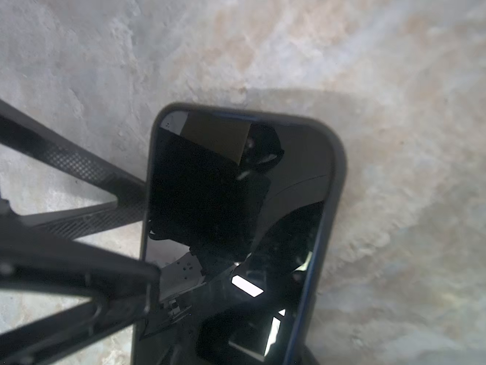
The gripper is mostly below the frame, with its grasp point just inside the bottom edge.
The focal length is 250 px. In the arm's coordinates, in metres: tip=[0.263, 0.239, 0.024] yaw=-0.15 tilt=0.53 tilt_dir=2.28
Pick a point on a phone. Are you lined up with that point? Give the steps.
Phone: pixel (245, 182)
Going straight down, the gripper lands at: (235, 357)
Error right in the image ≈ 0.004 m
Error up in the image ≈ 0.063 m
Image right, in the arm's axes = (cos(yaw), sin(yaw)) = (cos(-0.15), sin(-0.15)) = (0.989, -0.149)
Image up, in the arm's axes = (-sin(yaw), cos(yaw)) = (0.149, 0.989)
Move = error right × image right + error up × image up = 0.004 × (0.989, -0.149) + 0.063 × (0.149, 0.989) = (0.013, 0.062) m
Target = tip + move = (0.263, 0.239) + (0.013, 0.062) = (0.276, 0.301) m
Length of the move = √(0.013² + 0.062²) = 0.063 m
Lined up (within 0.02 m)? 0.063 ≥ 0.02, so no
